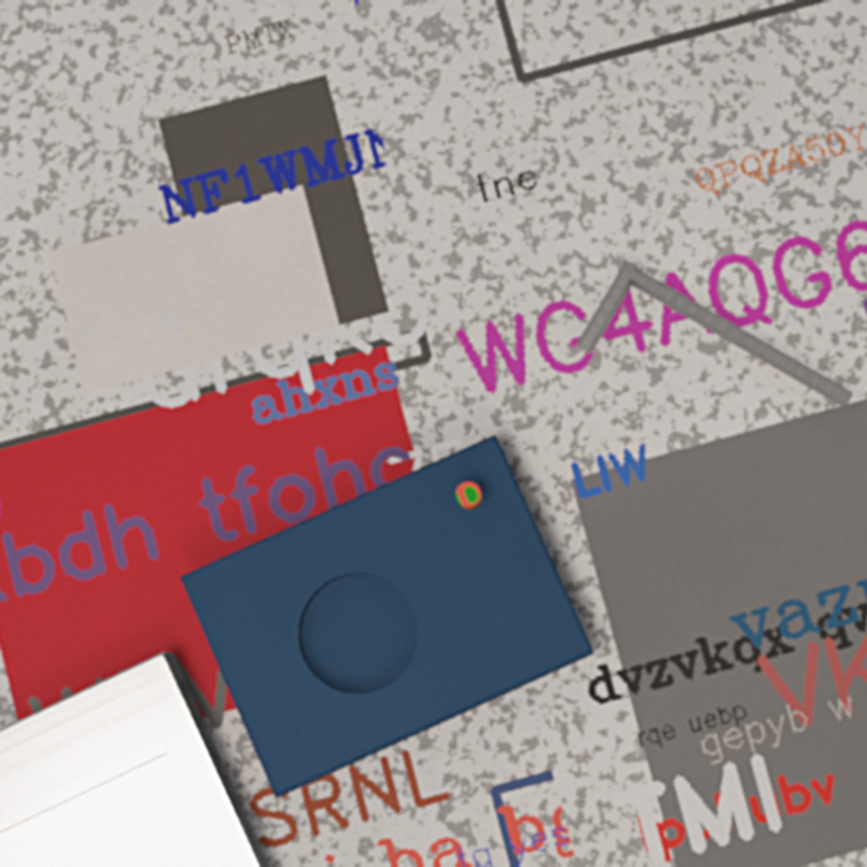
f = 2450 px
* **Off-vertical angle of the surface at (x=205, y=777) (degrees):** 89°
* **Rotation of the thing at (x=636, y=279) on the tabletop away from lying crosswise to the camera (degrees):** 31°
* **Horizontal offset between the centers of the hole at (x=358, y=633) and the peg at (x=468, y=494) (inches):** 1.2 inches
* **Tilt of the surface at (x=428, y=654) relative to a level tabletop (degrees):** 0°
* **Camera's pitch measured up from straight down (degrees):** 8°
